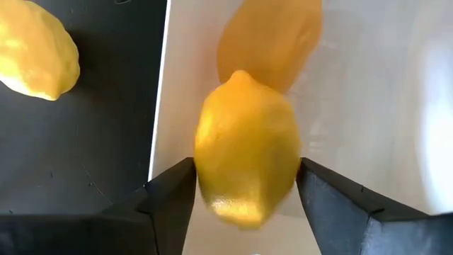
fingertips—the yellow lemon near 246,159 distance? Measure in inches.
About 0.9 in from the yellow lemon near 246,159.
